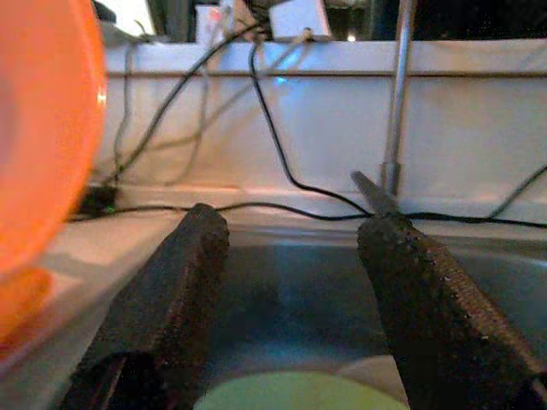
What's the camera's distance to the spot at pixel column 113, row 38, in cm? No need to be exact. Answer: Approximately 47cm.
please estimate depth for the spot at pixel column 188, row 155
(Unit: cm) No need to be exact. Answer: Looks like 52cm.
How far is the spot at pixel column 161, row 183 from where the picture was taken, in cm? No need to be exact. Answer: Approximately 54cm.
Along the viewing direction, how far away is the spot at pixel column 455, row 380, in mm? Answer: It's about 61mm away.
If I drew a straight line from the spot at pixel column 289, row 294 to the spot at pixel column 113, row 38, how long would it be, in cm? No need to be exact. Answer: Straight line: 42cm.
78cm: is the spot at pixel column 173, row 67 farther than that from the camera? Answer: nope
